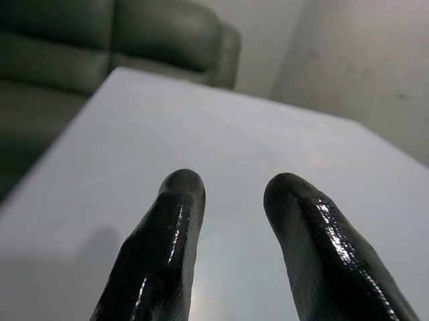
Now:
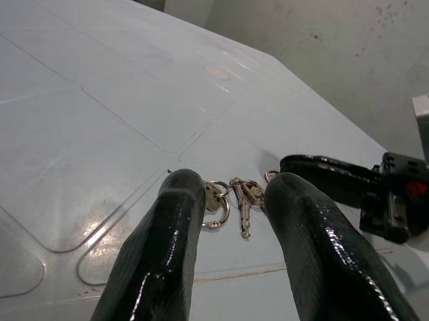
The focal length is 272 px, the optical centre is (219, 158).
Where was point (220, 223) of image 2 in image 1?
out of view
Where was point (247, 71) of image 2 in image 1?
[343, 151]
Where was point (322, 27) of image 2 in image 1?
[406, 85]
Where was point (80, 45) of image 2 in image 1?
[209, 164]
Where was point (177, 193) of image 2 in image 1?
on the gripper
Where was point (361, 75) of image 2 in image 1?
out of view
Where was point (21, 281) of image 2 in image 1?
out of view
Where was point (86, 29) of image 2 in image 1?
[206, 142]
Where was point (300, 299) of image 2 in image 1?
on the gripper
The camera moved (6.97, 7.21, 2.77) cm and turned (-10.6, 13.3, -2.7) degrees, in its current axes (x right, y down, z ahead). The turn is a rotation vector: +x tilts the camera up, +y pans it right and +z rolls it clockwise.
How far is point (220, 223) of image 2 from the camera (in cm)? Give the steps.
In image 1: out of view, so can't triangulate
Depth by eye ≈ 17.5 cm
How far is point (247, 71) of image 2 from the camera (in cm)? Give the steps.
In image 1: (343, 151)
Lens distortion: small
Corrected for the turn = (343, 151) rotated by (10.6, -13.3, 2.7) degrees = (276, 106)
Disparity in y = 106 − 71 = 35 px
Pixels from centre = 106 − 158 = -52 px
Depth = (focal length × move down − pixels from centre × move ahead) ÷ disparity = (272 × 7.21 − (-52) × 2.77) ÷ 35 = (1961.12 − (-144.04)) ÷ 35 = 2105.16 ÷ 35 = 60.1 cm
